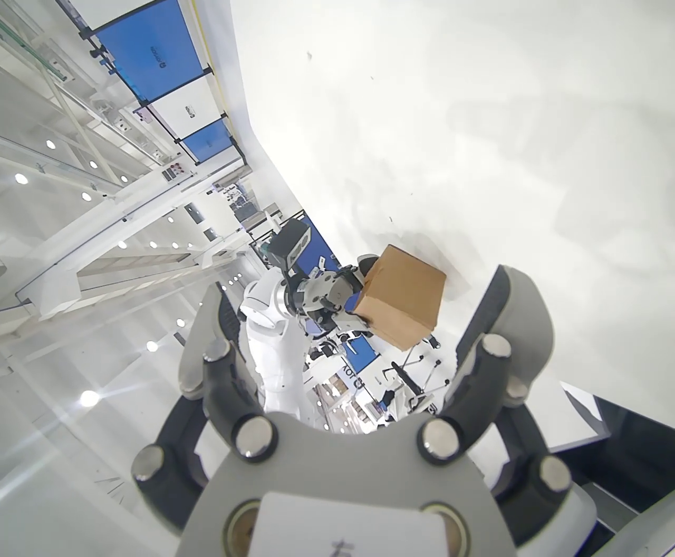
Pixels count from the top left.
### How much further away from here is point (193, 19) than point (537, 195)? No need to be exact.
107 inches

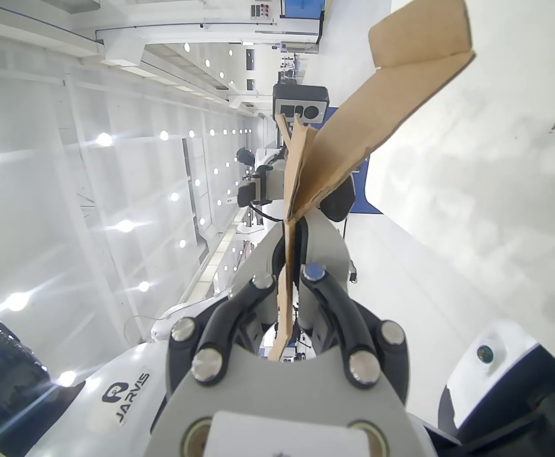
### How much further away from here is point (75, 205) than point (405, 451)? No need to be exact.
129 inches

